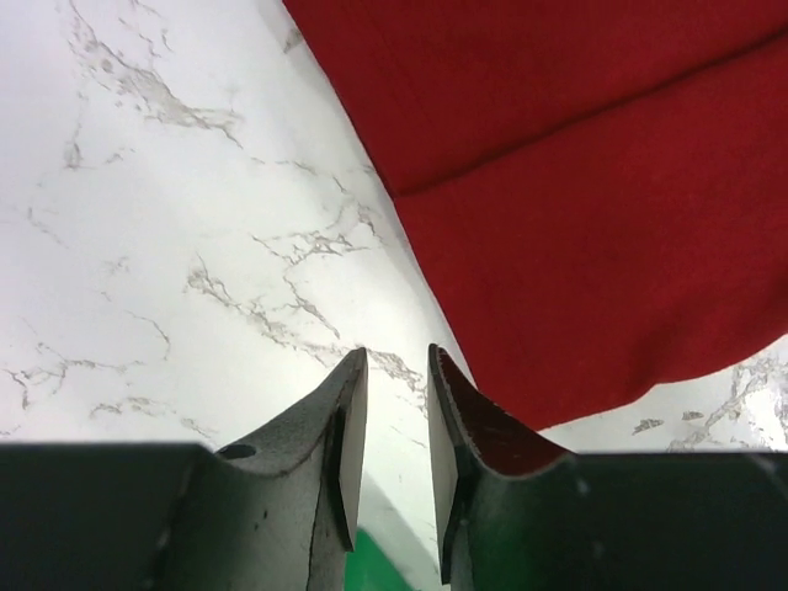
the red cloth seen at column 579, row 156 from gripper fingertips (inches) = 4
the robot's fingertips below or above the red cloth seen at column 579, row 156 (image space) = below
